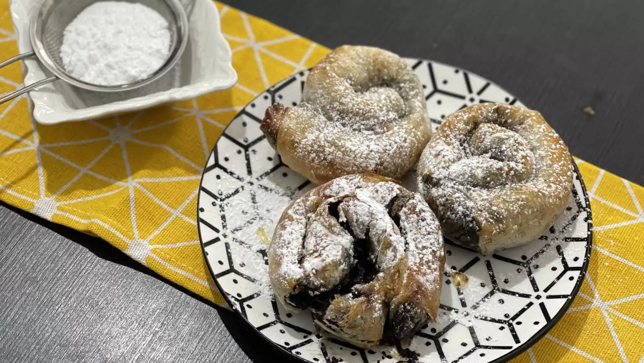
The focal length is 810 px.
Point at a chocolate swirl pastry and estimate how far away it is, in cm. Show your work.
Position in the image: (359, 259)
Edge pixels: (278, 223), (439, 294)
Size in the image = √((439 - 278)² + (294 - 223)²) = 176 px
Real size ≈ 8.8 cm
Distance = focal length · real size / size in the image = 810 · 8.8 / 176 = 40.5 cm
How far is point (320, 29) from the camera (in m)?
0.585
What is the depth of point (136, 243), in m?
0.456
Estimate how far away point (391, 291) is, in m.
0.398
